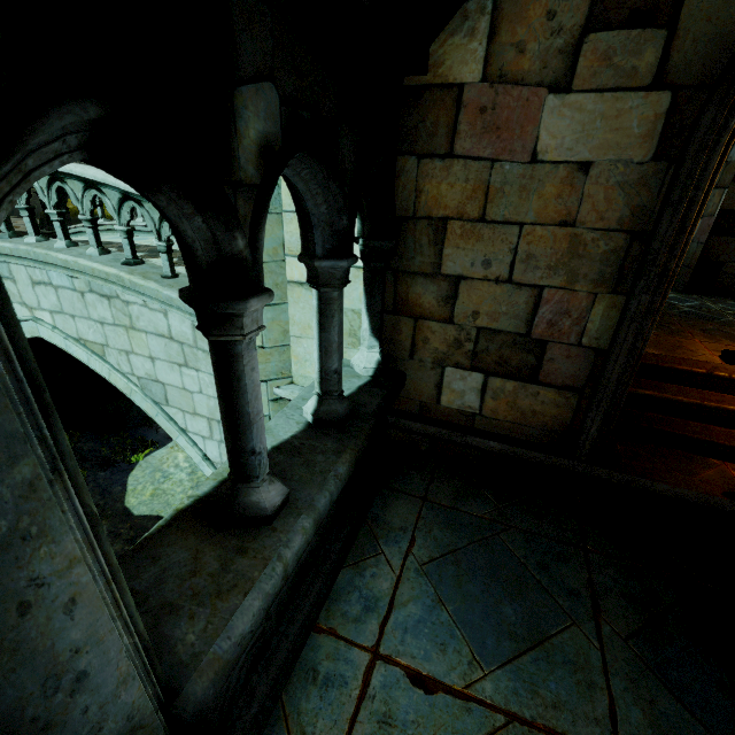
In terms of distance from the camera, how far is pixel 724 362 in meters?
4.21

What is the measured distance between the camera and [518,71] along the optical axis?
2562 millimetres

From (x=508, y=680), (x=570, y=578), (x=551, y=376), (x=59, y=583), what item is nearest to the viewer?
(x=59, y=583)

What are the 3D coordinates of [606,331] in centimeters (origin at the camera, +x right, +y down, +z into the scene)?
(197, -30, 303)

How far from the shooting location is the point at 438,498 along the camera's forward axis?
349cm

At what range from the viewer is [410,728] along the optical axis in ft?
6.60

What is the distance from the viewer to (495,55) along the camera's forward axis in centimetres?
257

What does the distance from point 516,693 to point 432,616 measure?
602 millimetres

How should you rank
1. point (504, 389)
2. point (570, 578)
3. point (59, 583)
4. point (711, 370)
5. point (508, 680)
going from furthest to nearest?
point (711, 370)
point (504, 389)
point (570, 578)
point (508, 680)
point (59, 583)

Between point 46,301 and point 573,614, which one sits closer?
point 573,614

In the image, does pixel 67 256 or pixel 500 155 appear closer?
pixel 500 155

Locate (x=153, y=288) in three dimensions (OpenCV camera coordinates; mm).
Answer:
(-2814, -1034, 4828)

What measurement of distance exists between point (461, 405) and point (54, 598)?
346cm

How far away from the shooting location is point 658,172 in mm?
2518

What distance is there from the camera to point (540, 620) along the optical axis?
254cm

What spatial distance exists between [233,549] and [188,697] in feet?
1.96

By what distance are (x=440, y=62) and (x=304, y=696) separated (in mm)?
4269

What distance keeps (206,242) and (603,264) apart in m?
2.87

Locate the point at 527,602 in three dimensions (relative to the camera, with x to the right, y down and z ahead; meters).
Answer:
(1.16, 1.69, 2.65)

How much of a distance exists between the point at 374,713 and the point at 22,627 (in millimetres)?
2121

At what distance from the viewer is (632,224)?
268 centimetres

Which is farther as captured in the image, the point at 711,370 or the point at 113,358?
the point at 113,358

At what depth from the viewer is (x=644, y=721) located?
2078 mm
